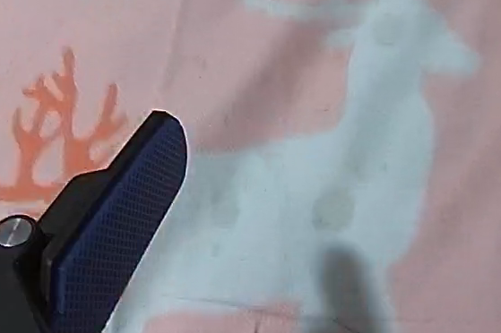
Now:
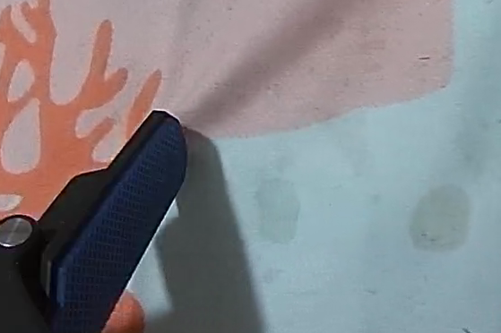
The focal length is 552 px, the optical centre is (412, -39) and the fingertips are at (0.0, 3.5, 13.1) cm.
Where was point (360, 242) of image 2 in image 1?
[277, 225]
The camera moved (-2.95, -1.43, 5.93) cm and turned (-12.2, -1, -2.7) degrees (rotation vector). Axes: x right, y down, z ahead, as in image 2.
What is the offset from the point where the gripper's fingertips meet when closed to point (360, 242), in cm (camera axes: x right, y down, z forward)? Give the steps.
In image 1: (277, 225)
Lens distortion: large, but it mostly cancels out here
With the camera's turn undone = (277, 225) rotated by (12.2, 1, 2.7) degrees = (288, 86)
Parallax in y = 86 − 242 = -156 px
Pixels from centre = 86 − (-39) = 125 px
Depth = (focal length × move down − pixels from centre × move ahead) / parallax = (552 × (-1.43) − 125 × 5.93) / (-156) = (-789.36 − 741.25) / (-156) = -1530.61 / (-156) = 9.8 cm
Right of the camera ≈ -1.0 cm
Down from the camera ≈ 5.5 cm
Offset = (right, down, depth) − fingertips = (-1.0, 5.5, 9.8) − (0.0, 3.5, 13.1) = (-1.0, 2.0, -3.3) cm
Between the fingers? maybe
